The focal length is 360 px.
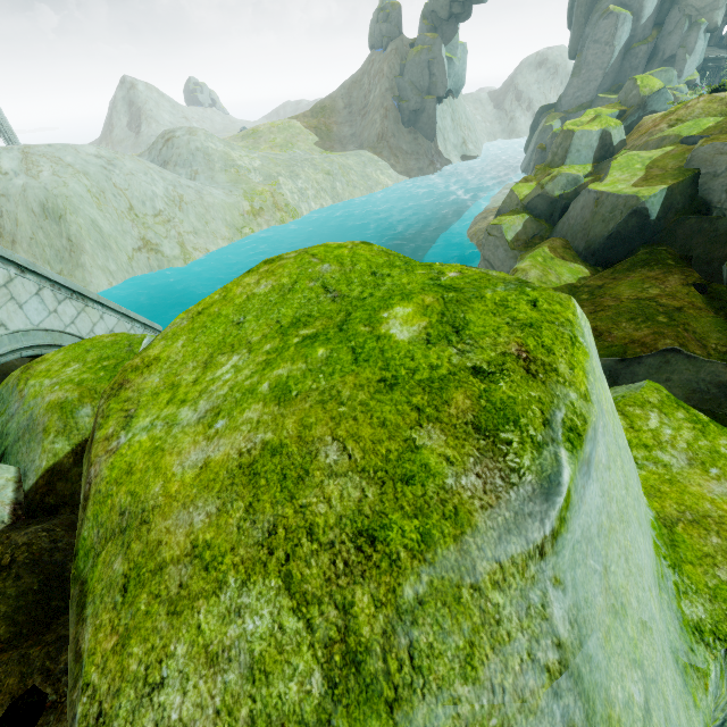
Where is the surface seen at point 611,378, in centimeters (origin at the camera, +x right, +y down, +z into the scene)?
(654, 40, 958)

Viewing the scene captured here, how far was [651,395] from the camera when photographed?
9.53 feet

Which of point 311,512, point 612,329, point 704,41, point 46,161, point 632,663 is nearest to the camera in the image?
point 311,512

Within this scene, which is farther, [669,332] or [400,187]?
[400,187]

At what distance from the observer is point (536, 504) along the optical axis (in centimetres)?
95

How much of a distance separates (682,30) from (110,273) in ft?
187

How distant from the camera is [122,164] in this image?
93.1 ft

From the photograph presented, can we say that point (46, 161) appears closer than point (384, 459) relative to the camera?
No

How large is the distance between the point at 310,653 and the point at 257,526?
34 cm

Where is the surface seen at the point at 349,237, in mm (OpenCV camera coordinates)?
(-1492, -13187, 38188)

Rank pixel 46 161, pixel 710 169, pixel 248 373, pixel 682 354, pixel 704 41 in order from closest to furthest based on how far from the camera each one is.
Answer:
1. pixel 248 373
2. pixel 682 354
3. pixel 710 169
4. pixel 46 161
5. pixel 704 41

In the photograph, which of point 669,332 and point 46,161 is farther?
point 46,161

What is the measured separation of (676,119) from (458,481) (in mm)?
24928

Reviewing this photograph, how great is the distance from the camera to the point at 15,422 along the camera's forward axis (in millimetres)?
4473

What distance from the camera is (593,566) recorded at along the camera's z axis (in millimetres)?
1084

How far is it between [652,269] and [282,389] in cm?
1474

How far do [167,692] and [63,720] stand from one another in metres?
2.43

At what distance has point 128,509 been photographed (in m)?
1.33

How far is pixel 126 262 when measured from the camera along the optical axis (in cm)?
2766

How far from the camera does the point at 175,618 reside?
1.01 meters

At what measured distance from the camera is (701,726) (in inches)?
60.4

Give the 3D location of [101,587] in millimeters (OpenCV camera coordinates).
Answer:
(-876, 751, 1217)

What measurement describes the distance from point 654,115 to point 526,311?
105 ft
